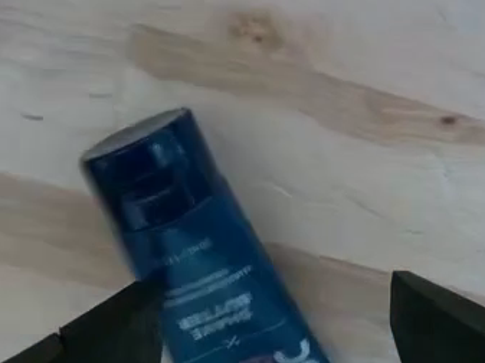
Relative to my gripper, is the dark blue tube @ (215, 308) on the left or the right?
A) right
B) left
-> B) left
